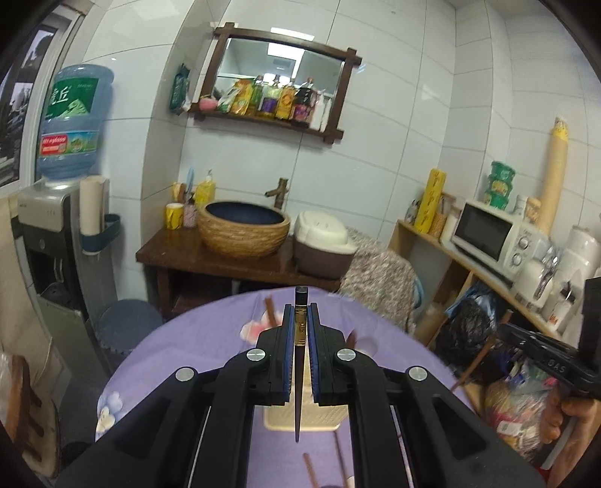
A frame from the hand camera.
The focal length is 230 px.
How far from the camera would you say the purple table at (195, 345) is? I'd say 0.42 m.
How far from the camera would you say the cream holder at (327, 417) is? I'd say 0.29 m.
How far from the camera would you say the surface at (227, 155) is? I'd say 1.04 m.
How far from the camera would you say the surface at (468, 278) is? I'd say 0.78 m.
How far from the camera would you say the surface at (228, 292) is? I'd say 1.05 m.
How far from the camera would you say the surface at (219, 282) is? I'd say 1.10 m.
